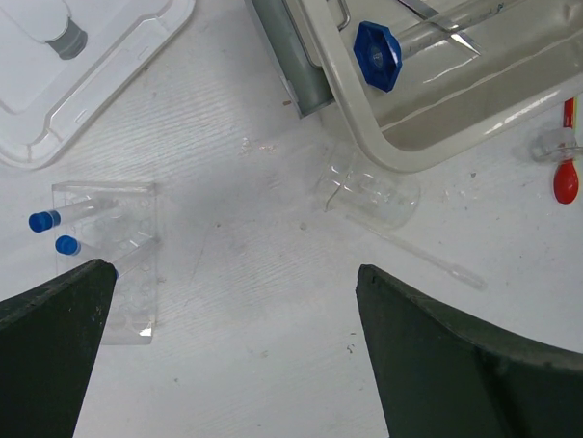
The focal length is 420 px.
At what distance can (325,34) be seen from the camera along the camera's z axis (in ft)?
0.718

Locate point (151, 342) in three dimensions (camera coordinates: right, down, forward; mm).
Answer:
(-129, 114, 371)

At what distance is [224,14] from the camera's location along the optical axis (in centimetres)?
34.3

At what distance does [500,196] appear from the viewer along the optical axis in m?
0.415

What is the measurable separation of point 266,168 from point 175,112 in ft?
0.299

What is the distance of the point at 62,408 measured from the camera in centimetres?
10.4

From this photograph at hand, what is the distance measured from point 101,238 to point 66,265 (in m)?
0.040

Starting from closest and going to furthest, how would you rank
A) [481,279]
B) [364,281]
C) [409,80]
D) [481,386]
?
[481,386] < [364,281] < [409,80] < [481,279]

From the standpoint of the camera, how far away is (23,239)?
0.336 m

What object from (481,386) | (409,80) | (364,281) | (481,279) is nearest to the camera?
(481,386)

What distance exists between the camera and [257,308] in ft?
1.266

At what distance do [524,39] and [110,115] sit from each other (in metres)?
0.372

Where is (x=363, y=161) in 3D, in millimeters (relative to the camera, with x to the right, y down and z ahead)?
(64, -51, 384)

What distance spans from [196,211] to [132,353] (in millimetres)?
145

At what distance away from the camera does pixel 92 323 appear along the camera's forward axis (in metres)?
0.124

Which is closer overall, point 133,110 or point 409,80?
point 133,110

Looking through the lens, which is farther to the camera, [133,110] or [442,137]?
[133,110]

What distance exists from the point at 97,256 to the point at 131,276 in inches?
1.35

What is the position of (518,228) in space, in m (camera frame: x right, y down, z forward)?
(0.217, 0.009, 0.424)

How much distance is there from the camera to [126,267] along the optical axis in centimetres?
35.7

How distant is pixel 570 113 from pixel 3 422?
48.0cm

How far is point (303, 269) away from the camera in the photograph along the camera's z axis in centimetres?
38.9
